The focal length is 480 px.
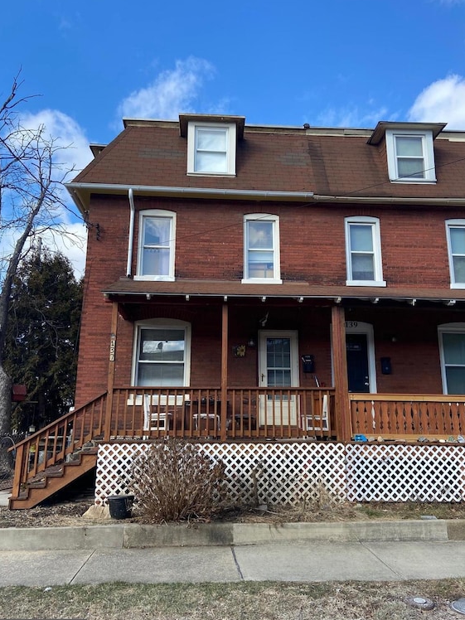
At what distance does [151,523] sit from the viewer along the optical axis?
6803 mm

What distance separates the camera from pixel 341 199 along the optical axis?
11632mm

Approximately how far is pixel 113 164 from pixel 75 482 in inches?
287

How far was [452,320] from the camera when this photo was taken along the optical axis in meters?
11.3

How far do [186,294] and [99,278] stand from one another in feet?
10.3

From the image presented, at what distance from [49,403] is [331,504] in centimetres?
1366

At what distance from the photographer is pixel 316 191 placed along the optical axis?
11.7 meters

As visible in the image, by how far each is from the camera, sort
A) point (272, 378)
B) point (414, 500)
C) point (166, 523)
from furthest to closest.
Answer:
1. point (272, 378)
2. point (414, 500)
3. point (166, 523)

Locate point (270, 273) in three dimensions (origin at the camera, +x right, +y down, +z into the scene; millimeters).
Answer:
(908, -862, 11418)

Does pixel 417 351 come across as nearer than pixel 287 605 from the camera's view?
No

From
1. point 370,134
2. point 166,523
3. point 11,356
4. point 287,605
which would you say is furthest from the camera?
point 11,356

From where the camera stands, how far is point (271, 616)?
167 inches

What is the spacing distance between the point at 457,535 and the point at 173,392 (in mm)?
5008

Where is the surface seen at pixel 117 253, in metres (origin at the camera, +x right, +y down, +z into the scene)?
(-2.68, -1.32, 11.17)

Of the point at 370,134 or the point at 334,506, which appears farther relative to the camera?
the point at 370,134

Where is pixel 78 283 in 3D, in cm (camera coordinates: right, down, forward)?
(-628, -107, 1962)

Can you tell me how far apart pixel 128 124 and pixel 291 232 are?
219 inches

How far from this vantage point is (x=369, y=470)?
27.4 ft

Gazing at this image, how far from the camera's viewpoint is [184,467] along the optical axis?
23.2ft

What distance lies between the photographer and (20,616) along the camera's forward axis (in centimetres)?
418

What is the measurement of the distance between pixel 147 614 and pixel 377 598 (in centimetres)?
216

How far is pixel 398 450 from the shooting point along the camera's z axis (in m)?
8.46

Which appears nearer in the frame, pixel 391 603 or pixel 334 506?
pixel 391 603
